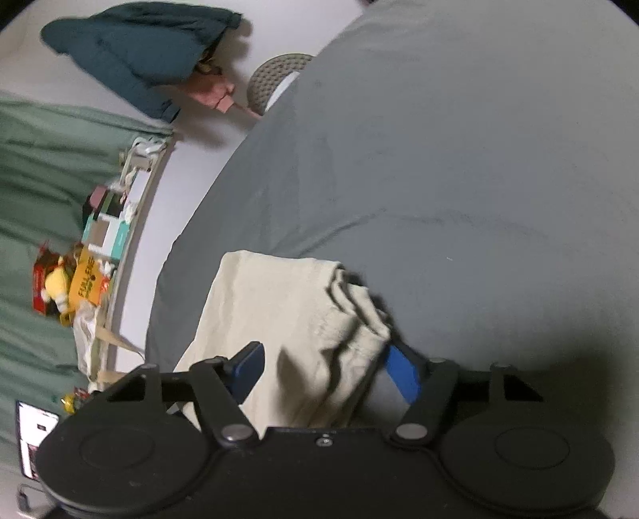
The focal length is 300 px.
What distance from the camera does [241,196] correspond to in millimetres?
448

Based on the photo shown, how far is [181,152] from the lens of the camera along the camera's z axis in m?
1.185

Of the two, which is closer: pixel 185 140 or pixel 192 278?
pixel 192 278

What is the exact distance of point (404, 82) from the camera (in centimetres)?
22.0

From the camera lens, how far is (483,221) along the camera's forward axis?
146mm

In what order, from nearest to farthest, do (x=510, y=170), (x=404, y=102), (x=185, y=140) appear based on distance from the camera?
(x=510, y=170) → (x=404, y=102) → (x=185, y=140)

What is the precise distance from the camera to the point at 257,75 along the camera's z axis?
127.8cm

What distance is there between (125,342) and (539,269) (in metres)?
0.991

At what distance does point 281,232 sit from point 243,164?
0.836ft

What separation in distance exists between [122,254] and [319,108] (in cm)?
87.7

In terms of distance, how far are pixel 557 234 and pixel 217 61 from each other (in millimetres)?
1668

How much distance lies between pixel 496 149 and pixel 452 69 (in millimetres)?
96

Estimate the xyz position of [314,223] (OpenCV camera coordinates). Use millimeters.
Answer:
(-8, -49, 270)

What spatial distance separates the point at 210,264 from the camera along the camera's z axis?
48.4cm

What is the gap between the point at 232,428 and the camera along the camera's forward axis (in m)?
0.057

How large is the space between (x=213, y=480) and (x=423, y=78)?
0.283 m

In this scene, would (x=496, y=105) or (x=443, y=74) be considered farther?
(x=443, y=74)

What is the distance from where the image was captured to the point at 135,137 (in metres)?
1.028

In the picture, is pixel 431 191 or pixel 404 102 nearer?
pixel 431 191

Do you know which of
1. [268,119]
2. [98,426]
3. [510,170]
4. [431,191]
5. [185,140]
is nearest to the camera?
[98,426]

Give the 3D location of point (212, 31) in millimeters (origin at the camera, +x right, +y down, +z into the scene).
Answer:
(-486, -1071, 899)

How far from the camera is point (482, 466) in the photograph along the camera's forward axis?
45mm

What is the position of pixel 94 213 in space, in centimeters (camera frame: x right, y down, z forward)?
(-119.2, -32.8, 118.5)
